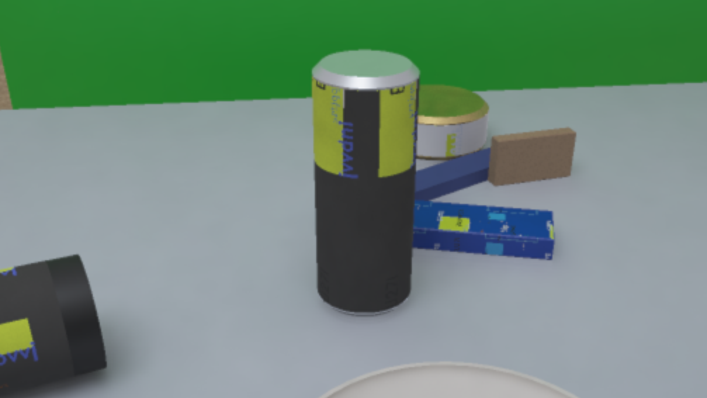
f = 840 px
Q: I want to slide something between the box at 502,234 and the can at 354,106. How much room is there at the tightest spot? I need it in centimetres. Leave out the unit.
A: 3.2
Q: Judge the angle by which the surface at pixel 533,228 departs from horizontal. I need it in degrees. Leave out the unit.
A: 0
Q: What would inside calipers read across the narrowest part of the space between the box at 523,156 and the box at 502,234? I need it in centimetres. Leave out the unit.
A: 6.2
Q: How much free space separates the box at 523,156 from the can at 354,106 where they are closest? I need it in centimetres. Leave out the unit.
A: 14.8
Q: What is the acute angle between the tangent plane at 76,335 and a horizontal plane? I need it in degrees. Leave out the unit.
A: 77
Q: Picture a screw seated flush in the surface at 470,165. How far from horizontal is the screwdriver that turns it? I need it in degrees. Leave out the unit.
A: 89
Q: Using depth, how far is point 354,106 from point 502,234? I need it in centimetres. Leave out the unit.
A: 15.7
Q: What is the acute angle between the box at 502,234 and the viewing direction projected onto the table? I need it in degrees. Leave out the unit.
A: 80
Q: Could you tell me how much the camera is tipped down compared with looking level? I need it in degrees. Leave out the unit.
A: 26
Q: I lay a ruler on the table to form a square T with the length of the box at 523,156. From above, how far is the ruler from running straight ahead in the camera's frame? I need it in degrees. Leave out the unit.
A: 17
